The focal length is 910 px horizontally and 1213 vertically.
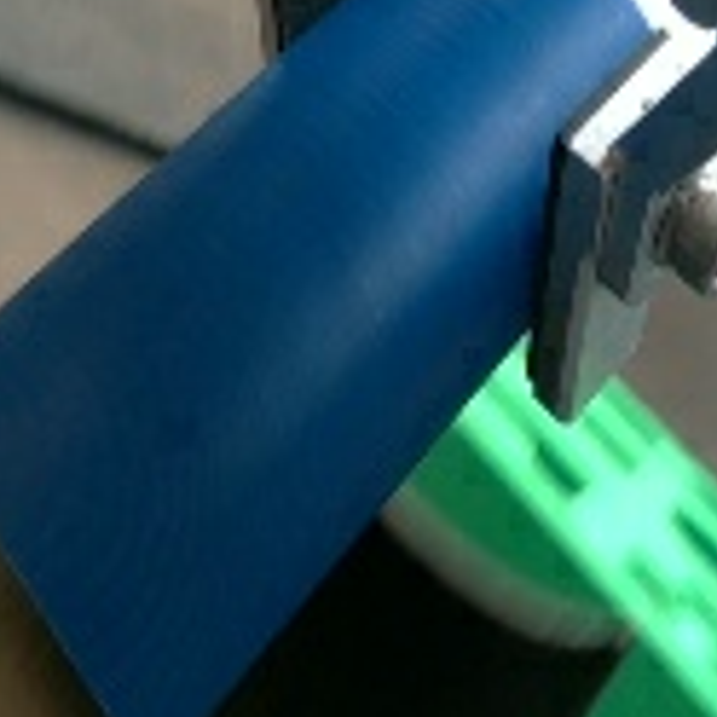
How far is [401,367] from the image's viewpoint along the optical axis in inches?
4.30

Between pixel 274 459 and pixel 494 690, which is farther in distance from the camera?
pixel 494 690

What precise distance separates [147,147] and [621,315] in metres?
0.331

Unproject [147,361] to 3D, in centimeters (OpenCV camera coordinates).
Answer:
(-2.3, 0.0, 10.0)

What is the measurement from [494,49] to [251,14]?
15.57 inches

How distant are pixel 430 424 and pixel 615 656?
0.051 m

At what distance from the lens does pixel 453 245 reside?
0.358ft

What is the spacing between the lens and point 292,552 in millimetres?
106

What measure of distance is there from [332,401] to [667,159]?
0.146ft

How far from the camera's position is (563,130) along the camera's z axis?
108 millimetres

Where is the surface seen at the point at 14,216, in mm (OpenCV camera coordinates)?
(-111, -34, 296)

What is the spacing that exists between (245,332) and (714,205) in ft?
0.184

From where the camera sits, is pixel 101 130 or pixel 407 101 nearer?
pixel 407 101

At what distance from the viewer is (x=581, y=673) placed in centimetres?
14.5

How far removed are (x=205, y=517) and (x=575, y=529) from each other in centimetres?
17.4

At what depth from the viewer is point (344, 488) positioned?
10.9 centimetres

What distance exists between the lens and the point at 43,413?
9.8 centimetres

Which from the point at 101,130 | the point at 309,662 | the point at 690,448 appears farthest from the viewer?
the point at 690,448

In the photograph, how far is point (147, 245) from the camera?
4.18 inches

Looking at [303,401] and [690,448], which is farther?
[690,448]

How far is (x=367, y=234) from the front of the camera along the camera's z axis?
0.106 metres

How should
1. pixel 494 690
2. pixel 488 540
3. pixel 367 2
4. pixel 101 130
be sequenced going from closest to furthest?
pixel 367 2
pixel 494 690
pixel 488 540
pixel 101 130

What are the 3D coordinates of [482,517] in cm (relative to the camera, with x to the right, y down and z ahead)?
(3.6, 3.4, 25.6)
